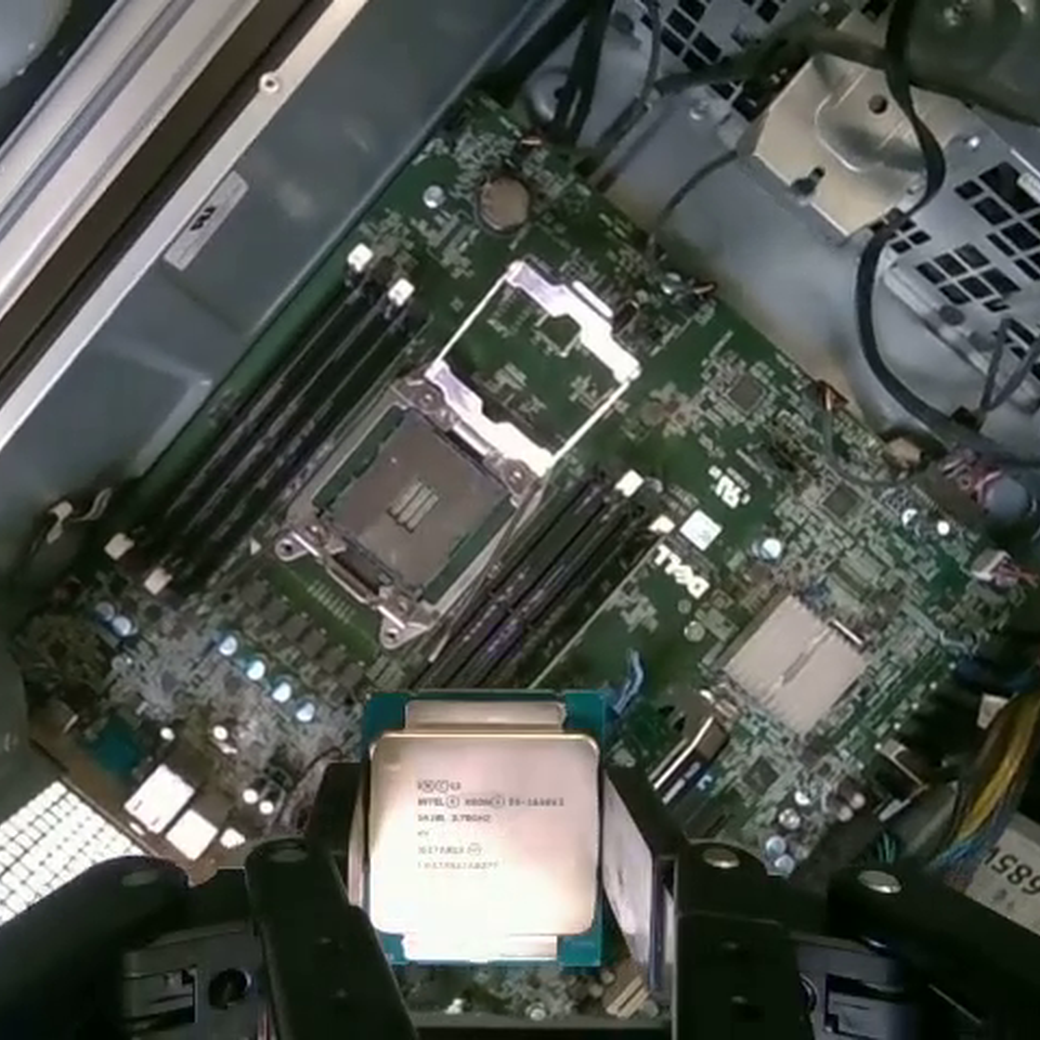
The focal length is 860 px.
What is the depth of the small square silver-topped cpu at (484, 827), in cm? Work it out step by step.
Physical size ≈ 4.2 cm
Endpoints: (484, 731), (484, 956)
Size in the image = 956 - 731 = 225 px
Depth = focal length * physical size / size in the image = 860 * 4.2 / 225 = 16.1 cm
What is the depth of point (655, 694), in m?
0.348
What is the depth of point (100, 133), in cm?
36.2
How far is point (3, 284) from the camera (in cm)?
36.6
